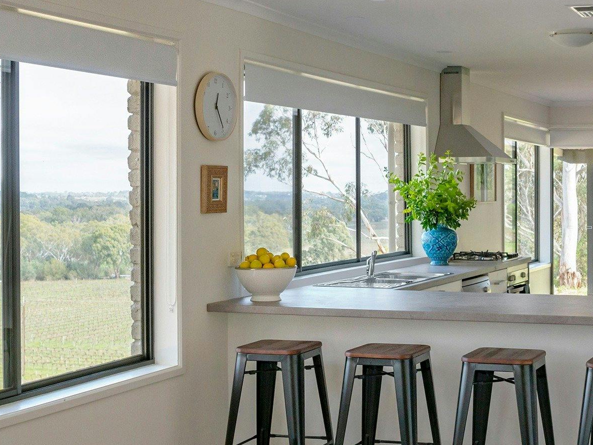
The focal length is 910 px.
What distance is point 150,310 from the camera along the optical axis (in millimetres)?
4191

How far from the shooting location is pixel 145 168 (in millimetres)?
4145

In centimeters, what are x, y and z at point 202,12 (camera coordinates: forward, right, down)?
(427, -44, -98)

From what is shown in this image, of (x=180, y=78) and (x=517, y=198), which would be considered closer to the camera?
(x=180, y=78)

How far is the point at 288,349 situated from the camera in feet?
12.7

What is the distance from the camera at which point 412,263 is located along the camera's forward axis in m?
6.57

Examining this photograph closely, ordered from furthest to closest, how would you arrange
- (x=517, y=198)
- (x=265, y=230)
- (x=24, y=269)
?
(x=517, y=198) → (x=265, y=230) → (x=24, y=269)

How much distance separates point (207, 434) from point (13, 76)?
193cm

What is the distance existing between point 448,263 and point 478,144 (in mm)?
874

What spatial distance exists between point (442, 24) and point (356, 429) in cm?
227

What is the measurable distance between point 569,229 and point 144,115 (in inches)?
265

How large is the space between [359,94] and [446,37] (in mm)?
640

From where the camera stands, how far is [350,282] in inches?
215

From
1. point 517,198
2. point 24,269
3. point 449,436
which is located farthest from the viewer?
point 517,198

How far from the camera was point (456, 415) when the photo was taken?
12.7 ft

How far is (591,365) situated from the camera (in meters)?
3.48

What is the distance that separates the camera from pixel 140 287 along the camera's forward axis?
4153 millimetres

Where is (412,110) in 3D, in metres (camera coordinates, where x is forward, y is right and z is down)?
(6.35, 0.81, -0.78)

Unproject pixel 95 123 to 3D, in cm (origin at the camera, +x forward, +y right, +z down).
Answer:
(390, -84, -42)

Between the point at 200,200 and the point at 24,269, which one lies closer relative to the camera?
the point at 24,269

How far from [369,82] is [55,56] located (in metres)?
2.68

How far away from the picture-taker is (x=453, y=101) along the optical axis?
676 cm

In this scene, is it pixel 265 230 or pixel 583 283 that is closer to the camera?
pixel 265 230
